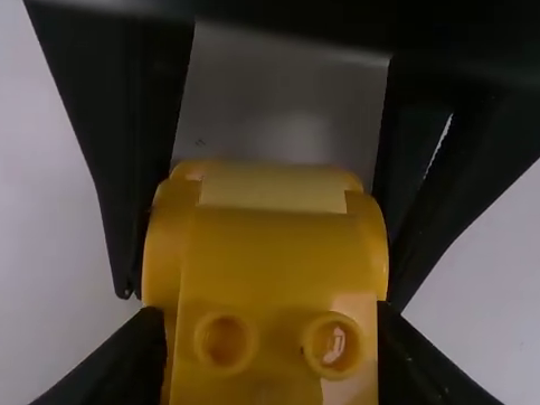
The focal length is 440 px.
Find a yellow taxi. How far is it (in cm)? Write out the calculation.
Location: (276, 269)
Endpoints: (142, 297), (386, 297)
Size in the image = 386 − 142 = 244 px
Physical size ≈ 4.8 cm
Distance = focal length × physical size / size in the image = 440 × 4.8 / 244 = 8.7 cm
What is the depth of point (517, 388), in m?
0.12
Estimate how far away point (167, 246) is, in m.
0.09
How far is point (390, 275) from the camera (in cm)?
9.8
